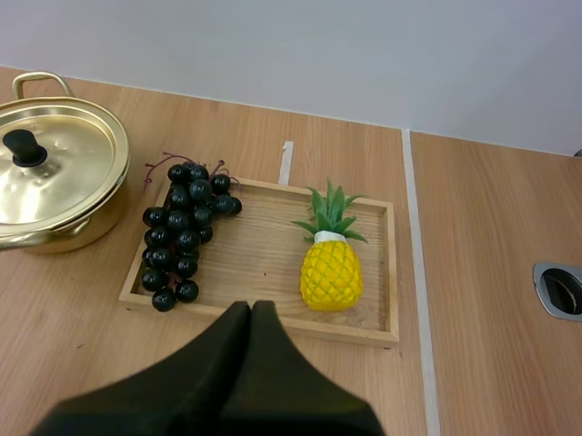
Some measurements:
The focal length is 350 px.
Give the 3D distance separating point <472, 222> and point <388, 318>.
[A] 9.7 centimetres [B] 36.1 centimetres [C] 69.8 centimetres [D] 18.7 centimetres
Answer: D
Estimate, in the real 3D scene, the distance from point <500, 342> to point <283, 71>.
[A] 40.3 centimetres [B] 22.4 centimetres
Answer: A
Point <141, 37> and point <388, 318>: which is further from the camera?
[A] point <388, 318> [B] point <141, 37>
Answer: B
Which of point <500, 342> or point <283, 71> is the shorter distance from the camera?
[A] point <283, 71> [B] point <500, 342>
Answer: B
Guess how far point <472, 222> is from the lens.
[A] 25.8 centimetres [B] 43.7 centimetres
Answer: B
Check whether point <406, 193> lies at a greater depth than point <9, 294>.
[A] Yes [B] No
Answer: A
